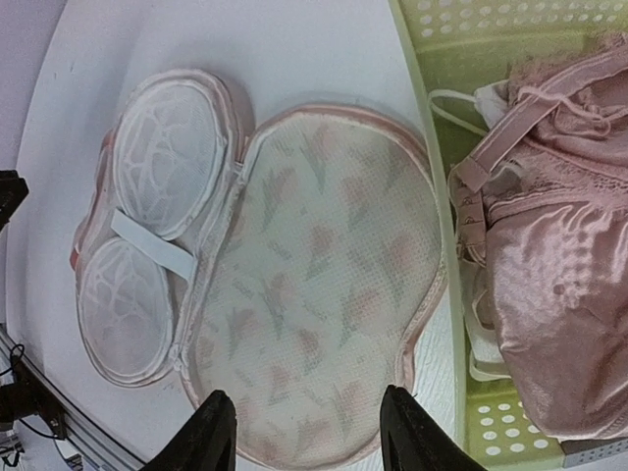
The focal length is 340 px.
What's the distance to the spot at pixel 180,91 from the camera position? 0.270 m
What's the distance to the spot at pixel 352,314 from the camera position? 0.242 m
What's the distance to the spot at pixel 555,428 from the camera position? 0.123 m
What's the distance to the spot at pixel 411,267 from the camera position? 0.226 m
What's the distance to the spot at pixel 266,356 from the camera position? 0.265 m
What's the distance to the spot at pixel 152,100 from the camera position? 0.285 m
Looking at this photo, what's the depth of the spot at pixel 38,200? 0.415 m
